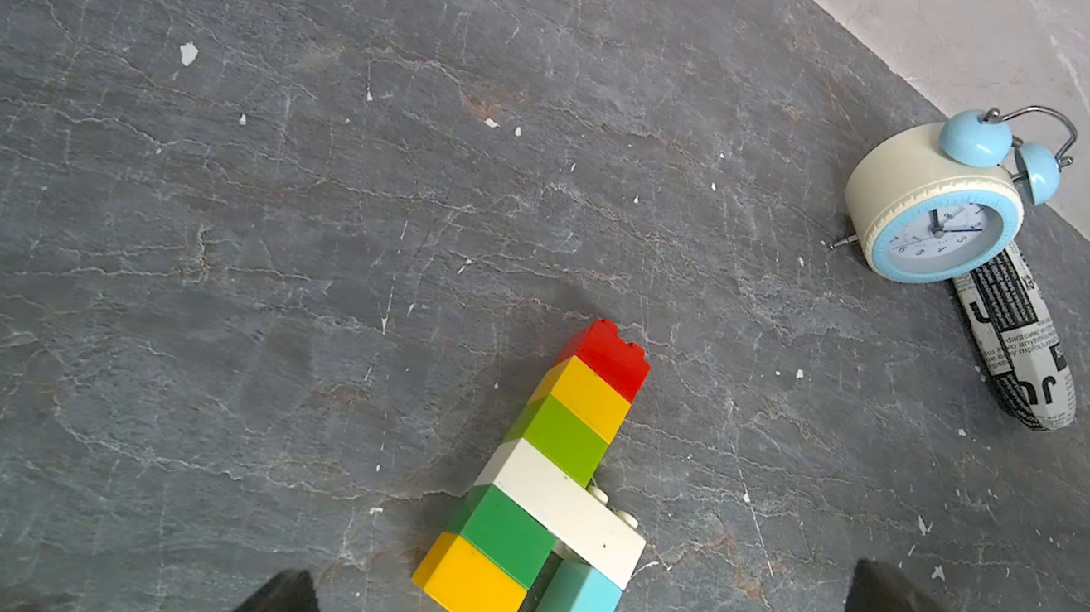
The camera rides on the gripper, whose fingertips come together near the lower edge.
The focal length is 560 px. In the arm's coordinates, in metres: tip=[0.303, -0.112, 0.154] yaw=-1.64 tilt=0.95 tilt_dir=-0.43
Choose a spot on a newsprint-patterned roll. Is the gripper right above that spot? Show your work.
Newsprint-patterned roll: at (1018, 341)
Where the gripper would land: (441, 574)
Error right in the picture ≈ 0.367 m
Error up in the picture ≈ 0.121 m
Picture right, in the arm's axes = (cos(yaw), sin(yaw)) = (cos(-1.64), sin(-1.64)) = (-0.069, -0.998)
Picture up, in the arm's axes = (-sin(yaw), cos(yaw)) = (0.998, -0.069)
Move = error right × picture right + error up × picture up = 0.367 × (-0.069, -0.998) + 0.121 × (0.998, -0.069) = (0.095, -0.375) m
Target = tip + move = (0.303, -0.112) + (0.095, -0.375) = (0.398, -0.487) m
Distance to move = √(0.095² + (-0.375)²) = 0.387 m
Lined up (within 0.02 m)? 0.387 ≥ 0.02, so no
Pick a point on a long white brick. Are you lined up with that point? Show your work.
Long white brick: at (566, 509)
Where the gripper would land: (441, 574)
Error right in the picture ≈ 0.045 m
Error up in the picture ≈ 0.019 m
Picture right, in the arm's axes = (cos(yaw), sin(yaw)) = (cos(-1.64), sin(-1.64)) = (-0.069, -0.998)
Picture up, in the arm's axes = (-sin(yaw), cos(yaw)) = (0.998, -0.069)
Move = error right × picture right + error up × picture up = 0.045 × (-0.069, -0.998) + 0.019 × (0.998, -0.069) = (0.016, -0.046) m
Target = tip + move = (0.303, -0.112) + (0.016, -0.046) = (0.319, -0.158) m
Distance to move = √(0.016² + (-0.046)²) = 0.049 m
Lined up (within 0.02 m)? 0.049 ≥ 0.02, so no
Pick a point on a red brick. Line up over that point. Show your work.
Red brick: at (613, 358)
Where the gripper would land: (441, 574)
Error right in the picture ≈ 0.066 m
Error up in the picture ≈ 0.077 m
Picture right, in the arm's axes = (cos(yaw), sin(yaw)) = (cos(-1.64), sin(-1.64)) = (-0.069, -0.998)
Picture up, in the arm's axes = (-sin(yaw), cos(yaw)) = (0.998, -0.069)
Move = error right × picture right + error up × picture up = 0.066 × (-0.069, -0.998) + 0.077 × (0.998, -0.069) = (0.072, -0.071) m
Target = tip + move = (0.303, -0.112) + (0.072, -0.071) = (0.375, -0.183) m
Distance to move = √(0.072² + (-0.071)²) = 0.101 m
Lined up before the move (within 0.02 m)? 0.101 ≥ 0.02, so no
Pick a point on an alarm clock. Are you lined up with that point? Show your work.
Alarm clock: at (935, 221)
Where the gripper would land: (441, 574)
Error right in the picture ≈ 0.266 m
Error up in the picture ≈ 0.171 m
Picture right, in the arm's axes = (cos(yaw), sin(yaw)) = (cos(-1.64), sin(-1.64)) = (-0.069, -0.998)
Picture up, in the arm's axes = (-sin(yaw), cos(yaw)) = (0.998, -0.069)
Move = error right × picture right + error up × picture up = 0.266 × (-0.069, -0.998) + 0.171 × (0.998, -0.069) = (0.152, -0.277) m
Target = tip + move = (0.303, -0.112) + (0.152, -0.277) = (0.455, -0.389) m
Distance to move = √(0.152² + (-0.277)²) = 0.316 m
Lined up (within 0.02 m)? 0.316 ≥ 0.02, so no
